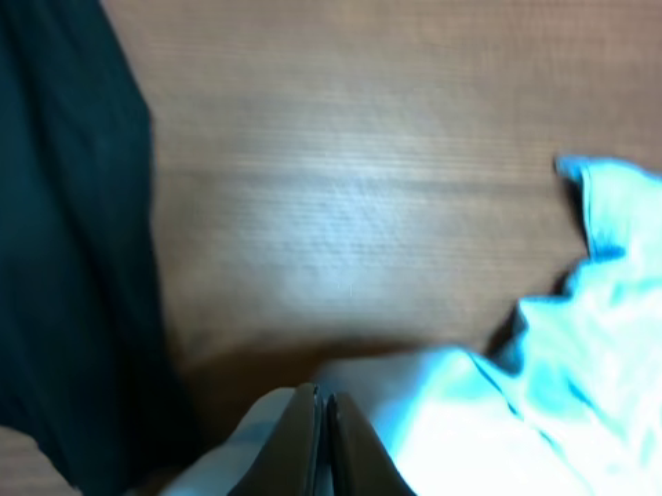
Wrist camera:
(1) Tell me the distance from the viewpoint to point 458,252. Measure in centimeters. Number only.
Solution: 27.1
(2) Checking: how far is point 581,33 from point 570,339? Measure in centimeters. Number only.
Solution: 19.3
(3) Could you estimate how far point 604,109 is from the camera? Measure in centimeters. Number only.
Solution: 28.6
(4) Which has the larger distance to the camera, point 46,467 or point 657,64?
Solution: point 657,64
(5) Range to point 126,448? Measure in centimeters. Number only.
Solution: 21.1
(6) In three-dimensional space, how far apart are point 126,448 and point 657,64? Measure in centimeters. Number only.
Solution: 38.7
